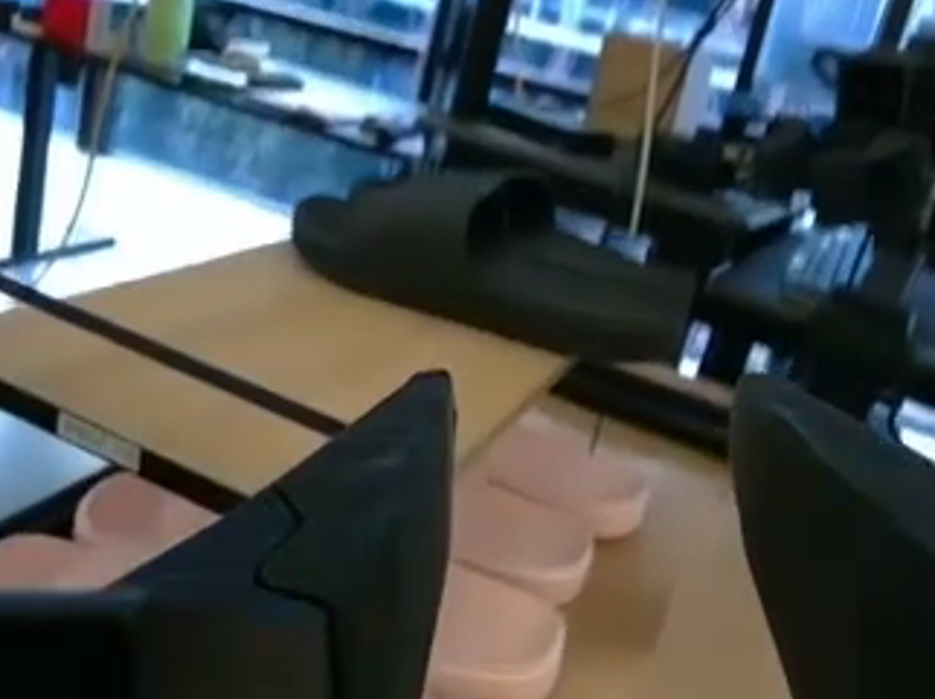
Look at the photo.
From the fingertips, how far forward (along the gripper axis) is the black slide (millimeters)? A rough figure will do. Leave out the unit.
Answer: 384
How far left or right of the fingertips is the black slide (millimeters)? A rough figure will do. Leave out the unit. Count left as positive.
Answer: 39
